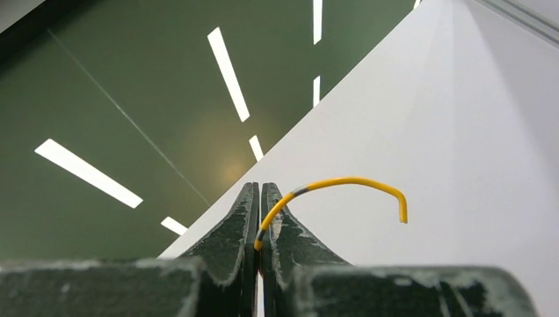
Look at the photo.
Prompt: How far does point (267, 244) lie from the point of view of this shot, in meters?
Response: about 0.088 m

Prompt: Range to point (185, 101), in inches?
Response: about 39.8 in

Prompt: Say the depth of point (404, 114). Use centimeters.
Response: about 81.9 cm

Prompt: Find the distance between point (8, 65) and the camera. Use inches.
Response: about 41.6 in

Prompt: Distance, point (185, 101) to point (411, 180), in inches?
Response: about 23.7 in

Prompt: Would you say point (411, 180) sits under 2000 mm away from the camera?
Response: yep

